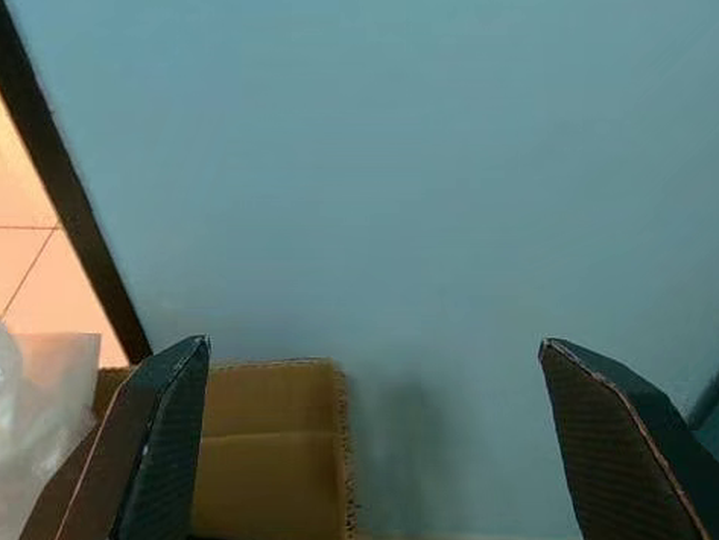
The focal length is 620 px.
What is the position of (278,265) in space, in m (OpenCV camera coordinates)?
(-0.048, -0.003, 0.361)

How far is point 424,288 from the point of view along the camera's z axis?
37.1 cm

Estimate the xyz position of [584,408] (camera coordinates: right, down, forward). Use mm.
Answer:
(34, 21, 95)

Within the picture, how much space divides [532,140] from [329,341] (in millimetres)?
185

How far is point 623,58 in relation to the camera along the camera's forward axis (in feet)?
0.888

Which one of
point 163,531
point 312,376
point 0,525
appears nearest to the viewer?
point 163,531

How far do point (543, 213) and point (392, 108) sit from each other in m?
0.101

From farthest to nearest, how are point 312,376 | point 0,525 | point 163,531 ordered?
point 312,376 > point 0,525 > point 163,531

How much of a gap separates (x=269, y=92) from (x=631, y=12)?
0.156 metres

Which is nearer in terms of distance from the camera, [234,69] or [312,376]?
[234,69]

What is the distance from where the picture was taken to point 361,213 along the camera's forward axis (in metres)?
0.334

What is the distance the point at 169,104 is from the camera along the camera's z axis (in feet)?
0.958

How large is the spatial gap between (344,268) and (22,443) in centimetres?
18.9

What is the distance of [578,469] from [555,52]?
0.717 feet

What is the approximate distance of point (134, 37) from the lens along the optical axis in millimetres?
271

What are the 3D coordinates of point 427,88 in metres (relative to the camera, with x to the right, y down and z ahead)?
(0.031, -0.083, 0.283)

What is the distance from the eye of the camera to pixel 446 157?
1.012 feet

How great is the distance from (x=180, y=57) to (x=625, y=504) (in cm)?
25.9

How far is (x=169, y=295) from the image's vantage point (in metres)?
0.382

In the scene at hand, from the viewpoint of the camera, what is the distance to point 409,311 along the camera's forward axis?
385mm

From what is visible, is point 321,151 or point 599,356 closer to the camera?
point 599,356

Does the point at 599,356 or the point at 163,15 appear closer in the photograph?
the point at 599,356

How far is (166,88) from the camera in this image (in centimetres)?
28.7
